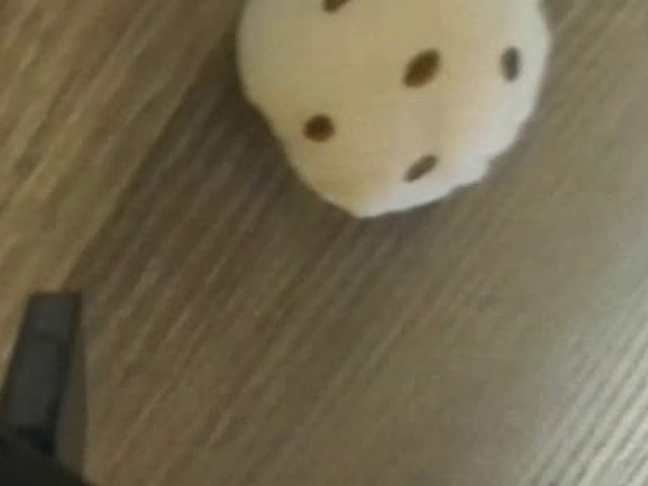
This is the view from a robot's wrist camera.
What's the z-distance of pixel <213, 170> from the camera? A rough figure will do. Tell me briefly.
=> It's about 9in away.
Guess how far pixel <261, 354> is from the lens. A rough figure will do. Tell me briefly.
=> The camera is 9in from pixel <261, 354>.
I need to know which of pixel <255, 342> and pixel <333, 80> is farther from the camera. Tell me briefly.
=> Pixel <255, 342> is the more distant one.
